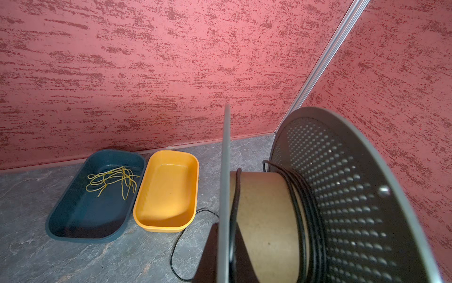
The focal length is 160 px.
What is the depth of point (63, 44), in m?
0.336
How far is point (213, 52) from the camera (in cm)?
47.4
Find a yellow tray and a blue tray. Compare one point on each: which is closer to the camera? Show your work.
Yellow tray: pixel (166, 193), depth ≈ 52.9 cm
Blue tray: pixel (93, 215), depth ≈ 43.4 cm
Compare the depths: 43.4 < 52.9
Answer: blue tray
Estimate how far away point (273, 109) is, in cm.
80.3
